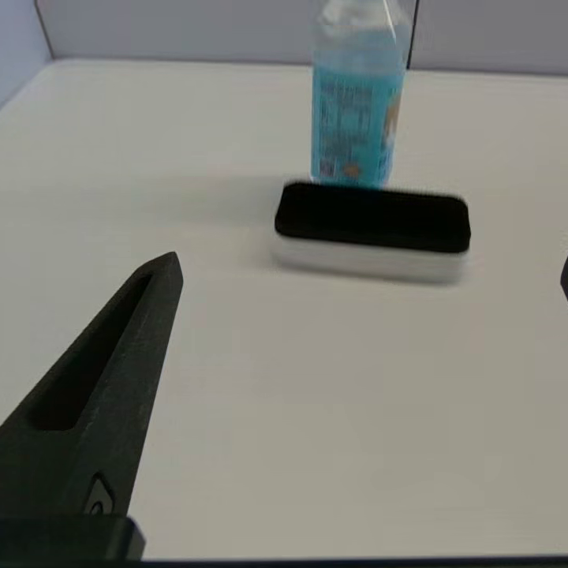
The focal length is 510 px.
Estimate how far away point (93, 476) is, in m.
0.07
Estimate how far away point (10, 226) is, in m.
0.36
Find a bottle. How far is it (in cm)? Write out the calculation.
Position in the image: (362, 26)
Edge pixels: (313, 91), (401, 94)
Apparent size = √((401 - 313)² + (94 - 91)²) = 88 px
Physical size ≈ 5.7 cm
Distance from the camera = focal length × physical size / apparent size = 510 × 5.7 / 88 = 33.0 cm
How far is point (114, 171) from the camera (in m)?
0.42
